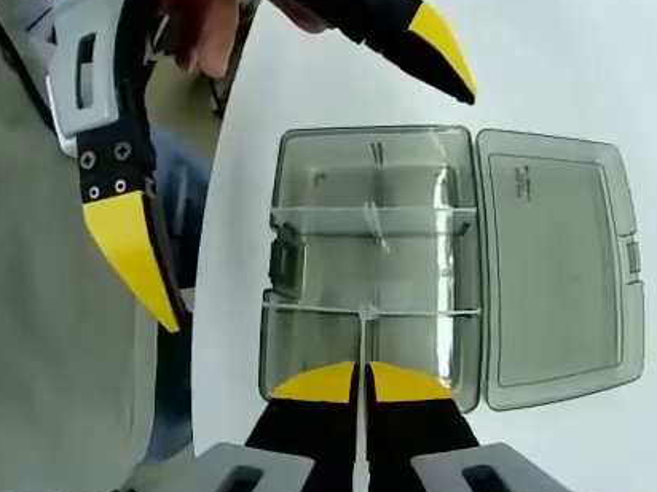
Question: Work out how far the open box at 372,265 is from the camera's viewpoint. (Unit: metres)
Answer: approximately 0.219 m

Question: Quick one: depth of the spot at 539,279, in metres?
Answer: approximately 0.180 m

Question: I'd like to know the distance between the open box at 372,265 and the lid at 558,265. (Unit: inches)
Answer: approximately 4.9 in

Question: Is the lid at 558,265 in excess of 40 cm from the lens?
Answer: no

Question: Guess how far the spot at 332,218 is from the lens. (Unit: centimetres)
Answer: approximately 19.5 cm

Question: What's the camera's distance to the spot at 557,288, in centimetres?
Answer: approximately 17.7 cm

